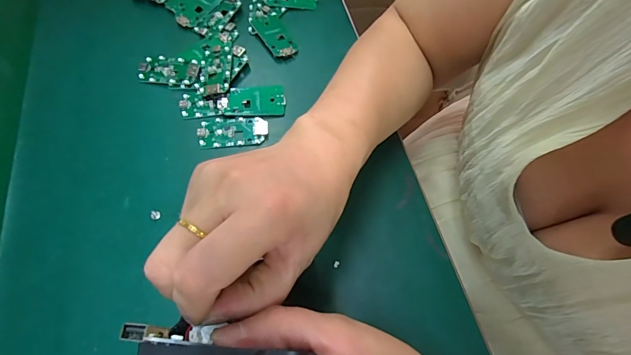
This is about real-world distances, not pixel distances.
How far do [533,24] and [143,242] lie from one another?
30.3cm

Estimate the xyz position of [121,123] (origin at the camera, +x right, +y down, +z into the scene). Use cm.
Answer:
(-18.4, -5.2, 33.9)

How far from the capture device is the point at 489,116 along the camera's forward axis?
225mm

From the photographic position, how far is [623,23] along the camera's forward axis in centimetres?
15.0

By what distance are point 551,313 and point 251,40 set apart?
35.7 centimetres

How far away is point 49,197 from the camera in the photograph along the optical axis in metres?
0.305

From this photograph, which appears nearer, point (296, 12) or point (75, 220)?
point (75, 220)

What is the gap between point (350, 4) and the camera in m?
0.871

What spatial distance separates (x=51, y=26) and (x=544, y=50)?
48.5cm

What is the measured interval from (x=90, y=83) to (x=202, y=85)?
4.50 inches

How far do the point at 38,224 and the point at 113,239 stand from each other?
0.219 feet

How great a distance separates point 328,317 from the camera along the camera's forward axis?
0.159 m

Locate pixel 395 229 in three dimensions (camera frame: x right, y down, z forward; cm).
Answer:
(6.7, 4.3, 29.7)

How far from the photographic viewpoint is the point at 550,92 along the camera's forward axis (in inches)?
7.25

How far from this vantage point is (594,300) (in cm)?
16.9

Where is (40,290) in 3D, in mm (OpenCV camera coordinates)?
(-208, 85, 270)

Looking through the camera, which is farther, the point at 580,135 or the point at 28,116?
the point at 28,116

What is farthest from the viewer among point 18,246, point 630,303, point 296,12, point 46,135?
point 296,12

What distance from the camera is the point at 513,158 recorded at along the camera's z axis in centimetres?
19.9

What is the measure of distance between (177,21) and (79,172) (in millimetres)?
195

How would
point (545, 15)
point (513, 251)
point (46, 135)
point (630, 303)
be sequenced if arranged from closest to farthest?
1. point (630, 303)
2. point (545, 15)
3. point (513, 251)
4. point (46, 135)

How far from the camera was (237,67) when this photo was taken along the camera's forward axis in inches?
14.24
